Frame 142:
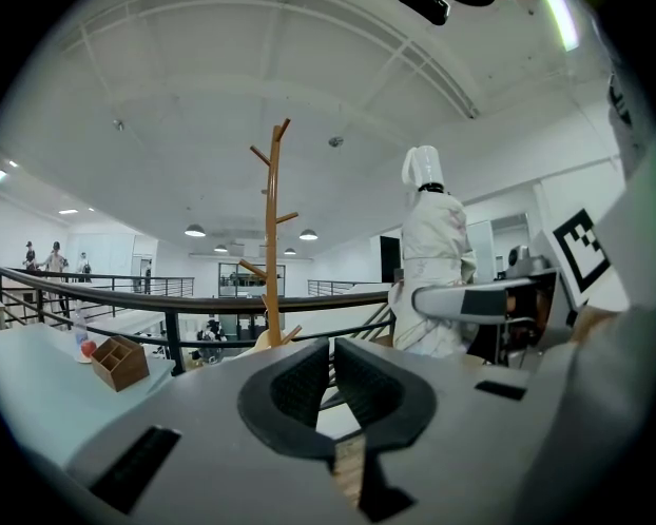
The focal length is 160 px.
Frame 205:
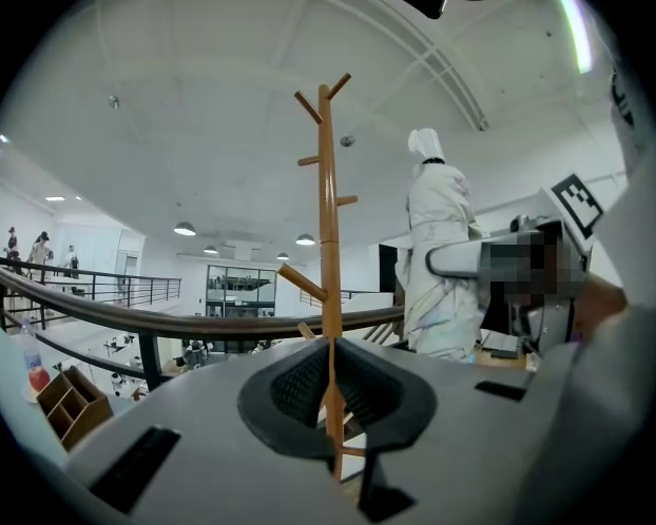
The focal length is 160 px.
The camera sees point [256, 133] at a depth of 2.27 m.
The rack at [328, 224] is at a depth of 0.27 m.
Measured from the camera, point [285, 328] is 0.62 m away.
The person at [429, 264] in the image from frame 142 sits 0.14 m from the camera.
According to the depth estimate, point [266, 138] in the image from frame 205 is 2.42 m from the camera.
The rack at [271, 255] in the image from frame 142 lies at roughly 0.47 m from the camera.
